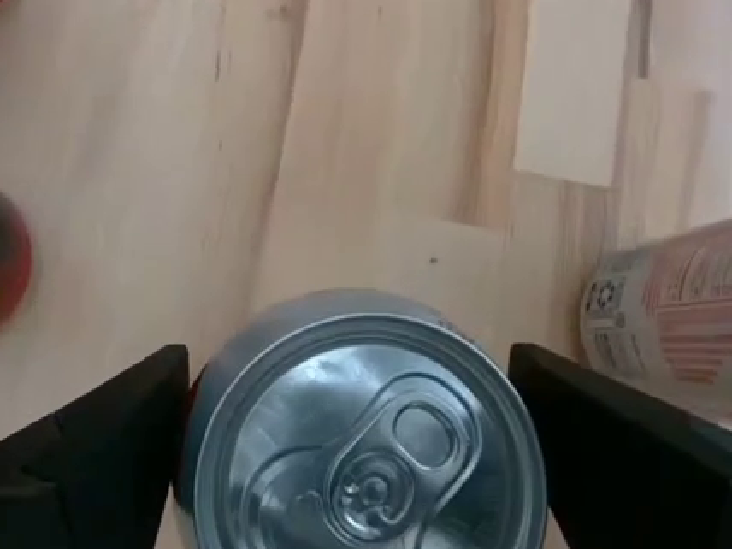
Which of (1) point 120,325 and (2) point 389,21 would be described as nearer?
(1) point 120,325

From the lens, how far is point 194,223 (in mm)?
206

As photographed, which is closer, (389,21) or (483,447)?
(483,447)

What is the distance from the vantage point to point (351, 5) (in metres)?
0.23

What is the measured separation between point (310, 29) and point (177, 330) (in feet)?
0.44

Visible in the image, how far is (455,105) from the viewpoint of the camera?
231 mm

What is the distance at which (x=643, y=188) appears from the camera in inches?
9.43

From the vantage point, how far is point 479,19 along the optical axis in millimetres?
239

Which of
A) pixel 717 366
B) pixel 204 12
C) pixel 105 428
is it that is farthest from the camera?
pixel 204 12

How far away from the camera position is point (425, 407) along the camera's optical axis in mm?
87

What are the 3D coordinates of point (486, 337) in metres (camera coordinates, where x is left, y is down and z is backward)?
(-0.045, 0.024, -0.219)

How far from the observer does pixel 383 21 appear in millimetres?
232

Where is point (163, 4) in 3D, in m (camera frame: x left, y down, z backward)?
(0.083, -0.111, -0.217)

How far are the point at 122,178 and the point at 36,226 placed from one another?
37mm

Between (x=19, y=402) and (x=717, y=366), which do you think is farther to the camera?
(x=19, y=402)

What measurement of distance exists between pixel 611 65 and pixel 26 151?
24.2cm

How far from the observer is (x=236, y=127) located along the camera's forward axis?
21.5 centimetres

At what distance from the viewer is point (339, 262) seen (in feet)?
0.70

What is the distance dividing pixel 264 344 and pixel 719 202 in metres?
0.23

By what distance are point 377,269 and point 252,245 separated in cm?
4.9

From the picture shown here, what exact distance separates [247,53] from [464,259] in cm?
12.0

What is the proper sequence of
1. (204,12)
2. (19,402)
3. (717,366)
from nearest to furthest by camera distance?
(717,366) → (19,402) → (204,12)

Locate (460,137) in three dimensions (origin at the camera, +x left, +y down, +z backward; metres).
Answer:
(-0.038, -0.055, -0.230)
